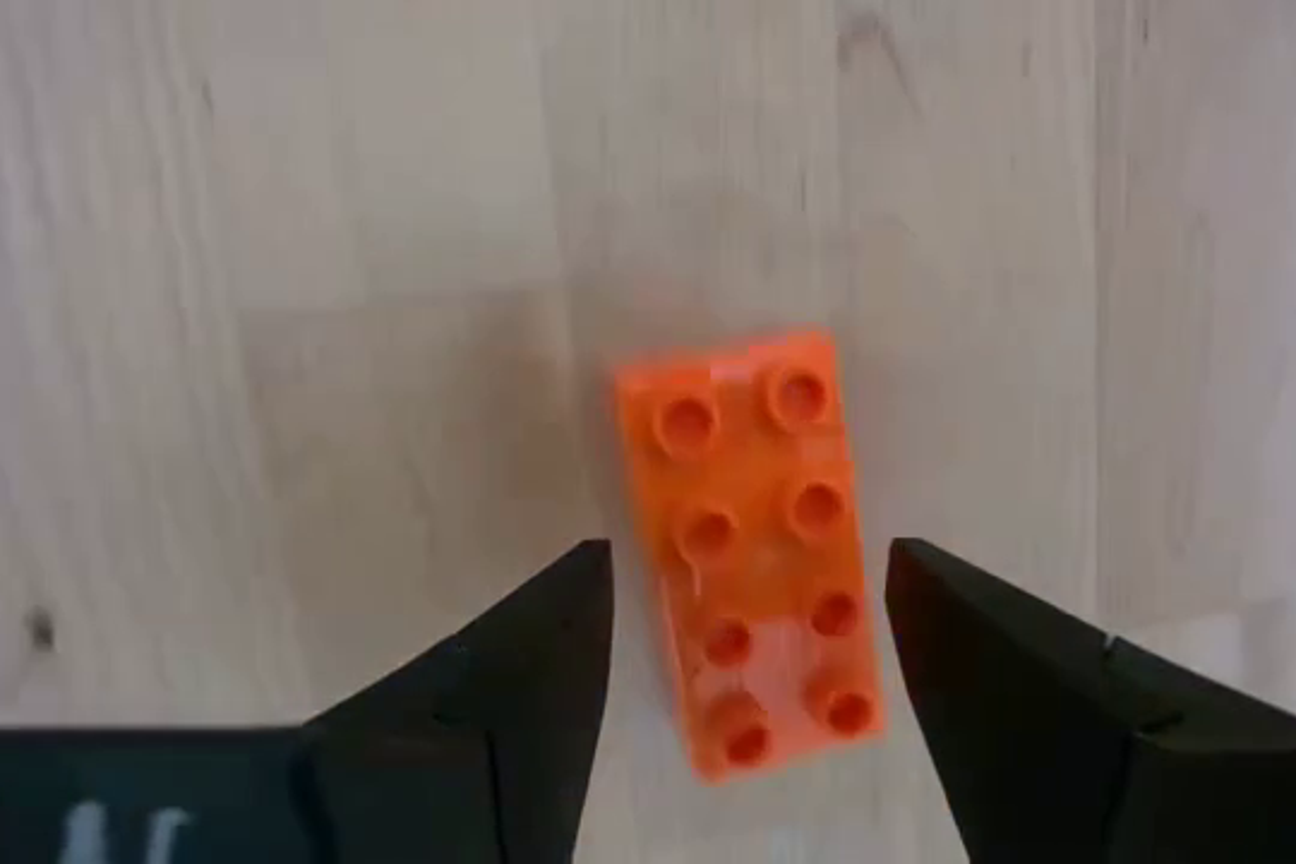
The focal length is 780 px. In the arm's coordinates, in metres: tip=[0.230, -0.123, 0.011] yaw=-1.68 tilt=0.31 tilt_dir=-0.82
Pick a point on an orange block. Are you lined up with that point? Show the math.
Orange block: at (750, 558)
Going straight down, the gripper lands at: (750, 566)
Offset right in the picture ≈ 0.000 m
Offset up in the picture ≈ 0.001 m
Picture right, in the arm's axes = (cos(yaw), sin(yaw)) = (cos(-1.68), sin(-1.68)) = (-0.109, -0.994)
Picture up, in the arm's axes = (-sin(yaw), cos(yaw)) = (0.994, -0.109)
Move = offset right × picture right + offset up × picture up = 0.000 × (-0.109, -0.994) + 0.001 × (0.994, -0.109) = (0.001, 0.000) m
Target = tip + move = (0.230, -0.123) + (0.001, 0.000) = (0.231, -0.123) m
Length of the move = √(0.001² + 0.000²) = 0.001 m
Lined up (within 0.02 m)? 0.001 < 0.02, so yes
